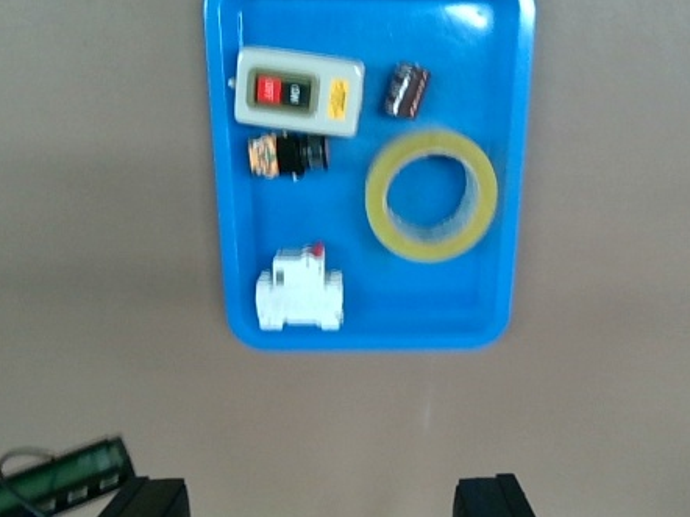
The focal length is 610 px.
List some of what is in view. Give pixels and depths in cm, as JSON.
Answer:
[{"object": "tray", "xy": [372, 313], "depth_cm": 58.5}]

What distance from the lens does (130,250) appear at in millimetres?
575

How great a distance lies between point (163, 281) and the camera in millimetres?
584

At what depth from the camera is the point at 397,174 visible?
55.2 centimetres

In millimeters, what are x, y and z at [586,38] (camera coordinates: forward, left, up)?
(513, -205, 187)

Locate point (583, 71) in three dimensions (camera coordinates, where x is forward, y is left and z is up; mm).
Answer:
(522, -206, 162)

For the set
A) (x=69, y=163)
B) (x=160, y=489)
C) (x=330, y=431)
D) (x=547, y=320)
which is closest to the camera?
(x=160, y=489)

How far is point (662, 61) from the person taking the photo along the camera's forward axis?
1.699 feet

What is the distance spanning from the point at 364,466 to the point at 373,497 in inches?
1.69

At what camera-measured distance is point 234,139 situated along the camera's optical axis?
0.517m

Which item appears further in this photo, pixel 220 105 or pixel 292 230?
pixel 292 230

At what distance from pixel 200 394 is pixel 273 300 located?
15.1cm

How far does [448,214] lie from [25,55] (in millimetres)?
392

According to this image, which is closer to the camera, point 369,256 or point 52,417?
point 369,256

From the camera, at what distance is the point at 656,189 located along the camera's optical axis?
1.811 ft

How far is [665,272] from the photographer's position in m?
0.576

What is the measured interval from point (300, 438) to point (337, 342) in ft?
0.451

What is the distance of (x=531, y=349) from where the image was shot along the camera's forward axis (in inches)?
23.76
